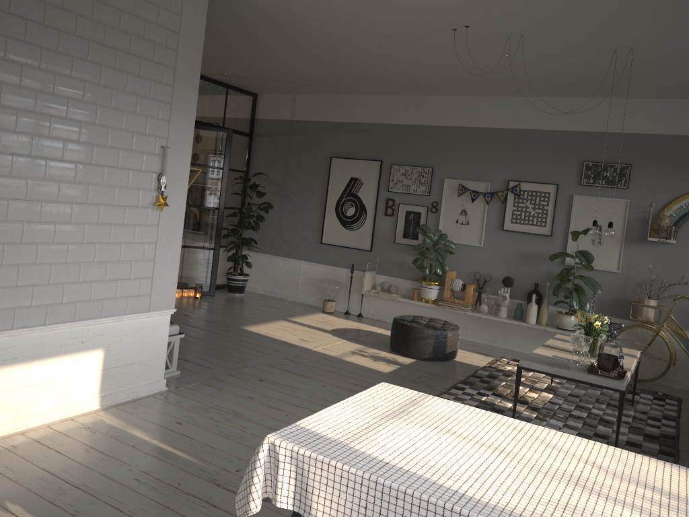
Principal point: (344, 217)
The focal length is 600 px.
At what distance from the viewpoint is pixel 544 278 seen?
22.7ft

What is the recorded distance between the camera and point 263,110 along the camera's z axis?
908cm

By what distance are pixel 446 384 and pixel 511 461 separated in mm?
3588

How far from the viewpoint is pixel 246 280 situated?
8.57 meters

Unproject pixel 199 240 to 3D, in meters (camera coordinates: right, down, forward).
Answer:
(-1.97, 0.31, 8.09)

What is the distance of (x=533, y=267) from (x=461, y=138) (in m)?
1.82

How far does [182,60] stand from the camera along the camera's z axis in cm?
411

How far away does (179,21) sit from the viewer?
13.3 ft

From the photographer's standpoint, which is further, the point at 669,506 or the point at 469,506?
the point at 669,506

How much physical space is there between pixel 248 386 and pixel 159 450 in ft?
4.34

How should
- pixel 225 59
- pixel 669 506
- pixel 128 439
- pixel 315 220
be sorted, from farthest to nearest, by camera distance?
pixel 315 220, pixel 225 59, pixel 128 439, pixel 669 506

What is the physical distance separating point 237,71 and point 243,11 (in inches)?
103

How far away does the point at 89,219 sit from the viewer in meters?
3.62

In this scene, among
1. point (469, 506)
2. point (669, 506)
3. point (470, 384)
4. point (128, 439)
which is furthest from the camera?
point (470, 384)

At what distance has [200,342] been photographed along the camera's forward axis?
5.74 meters

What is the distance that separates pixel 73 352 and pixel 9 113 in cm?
148

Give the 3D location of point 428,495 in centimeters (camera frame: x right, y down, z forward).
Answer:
(22, 71, 153)

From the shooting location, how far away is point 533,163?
702cm

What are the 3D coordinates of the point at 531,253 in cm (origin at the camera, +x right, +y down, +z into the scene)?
(220, 42, 699)

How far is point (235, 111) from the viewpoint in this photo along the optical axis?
8.77m

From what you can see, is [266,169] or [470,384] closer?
[470,384]

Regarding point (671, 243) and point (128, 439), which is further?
point (671, 243)

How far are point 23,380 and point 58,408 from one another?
0.32 meters
